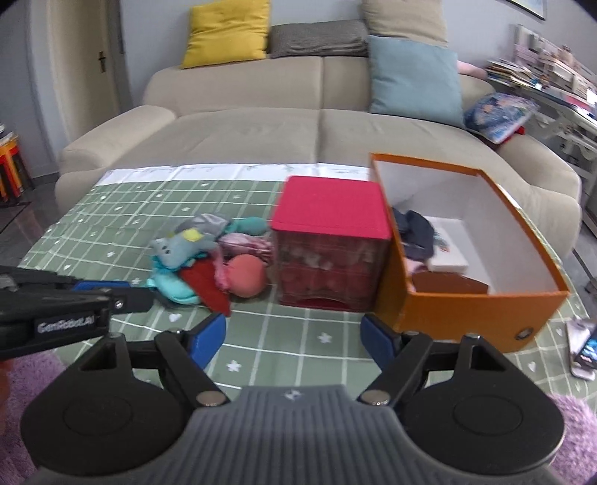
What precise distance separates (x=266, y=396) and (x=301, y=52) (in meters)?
1.40

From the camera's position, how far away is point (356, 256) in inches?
11.09

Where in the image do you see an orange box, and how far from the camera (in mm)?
(481,309), 204 mm

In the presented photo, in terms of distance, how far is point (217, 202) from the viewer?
1.725 ft

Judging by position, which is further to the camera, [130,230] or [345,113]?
[345,113]

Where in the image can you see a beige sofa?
(261,126)

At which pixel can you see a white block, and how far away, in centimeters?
[447,257], 36.3 centimeters

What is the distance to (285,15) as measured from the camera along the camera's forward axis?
1056mm

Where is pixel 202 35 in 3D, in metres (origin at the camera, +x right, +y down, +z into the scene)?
(-0.468, -1.096, 1.046)

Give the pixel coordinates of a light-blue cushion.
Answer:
(414,78)

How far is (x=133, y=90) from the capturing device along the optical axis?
4.431ft

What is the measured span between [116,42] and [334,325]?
3.30 meters

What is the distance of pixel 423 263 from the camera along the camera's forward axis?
36.4 centimetres

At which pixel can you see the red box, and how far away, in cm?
(330,220), 27.2 cm

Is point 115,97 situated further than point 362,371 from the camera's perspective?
Yes

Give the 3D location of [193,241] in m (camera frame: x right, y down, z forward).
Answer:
(-0.127, -0.013, 0.336)

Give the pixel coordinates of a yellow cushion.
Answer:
(227, 33)

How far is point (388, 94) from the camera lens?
972mm

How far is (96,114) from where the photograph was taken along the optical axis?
2045 mm

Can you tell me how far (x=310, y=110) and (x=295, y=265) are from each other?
0.97m

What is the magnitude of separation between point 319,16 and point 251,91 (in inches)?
22.38

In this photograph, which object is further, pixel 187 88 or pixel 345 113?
pixel 187 88

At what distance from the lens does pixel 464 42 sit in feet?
3.22
